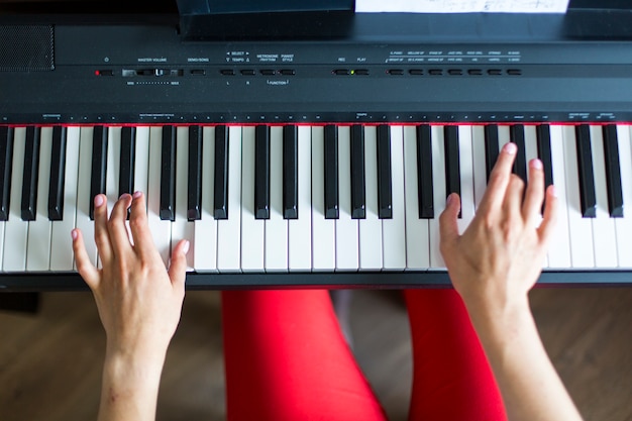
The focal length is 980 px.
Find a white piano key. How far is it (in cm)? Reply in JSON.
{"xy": [233, 209], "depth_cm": 99.0}
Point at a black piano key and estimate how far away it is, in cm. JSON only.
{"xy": [261, 172], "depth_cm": 98.9}
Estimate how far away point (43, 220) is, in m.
0.996
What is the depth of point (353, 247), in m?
0.983
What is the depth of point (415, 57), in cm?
98.5
